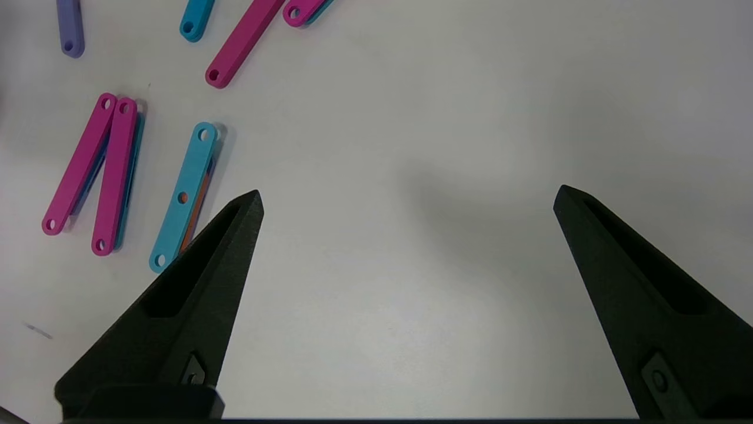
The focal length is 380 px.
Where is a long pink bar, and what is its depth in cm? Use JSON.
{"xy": [124, 119], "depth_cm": 30.6}
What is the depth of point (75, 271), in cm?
32.3
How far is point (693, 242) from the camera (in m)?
0.213
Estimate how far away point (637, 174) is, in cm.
22.3
